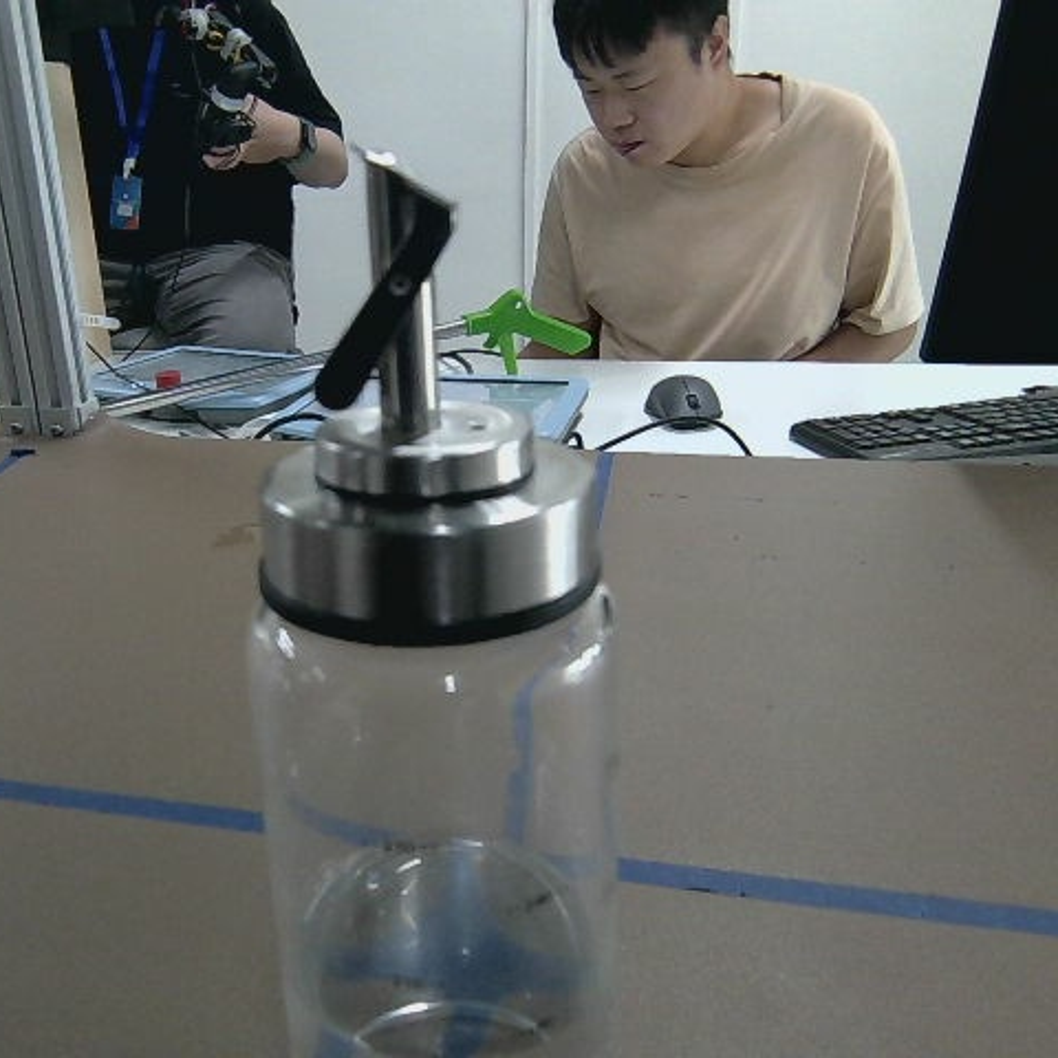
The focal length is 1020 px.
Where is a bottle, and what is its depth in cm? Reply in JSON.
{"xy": [433, 627], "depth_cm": 13.4}
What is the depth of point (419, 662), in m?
0.14
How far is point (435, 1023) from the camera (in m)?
0.15
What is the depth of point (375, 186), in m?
0.14
